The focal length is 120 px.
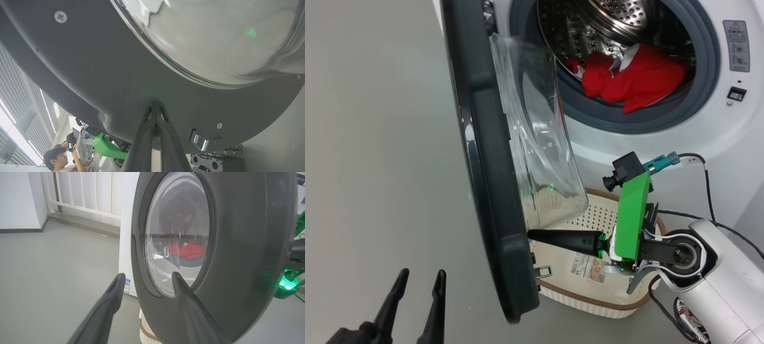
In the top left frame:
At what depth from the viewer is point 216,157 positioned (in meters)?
0.373
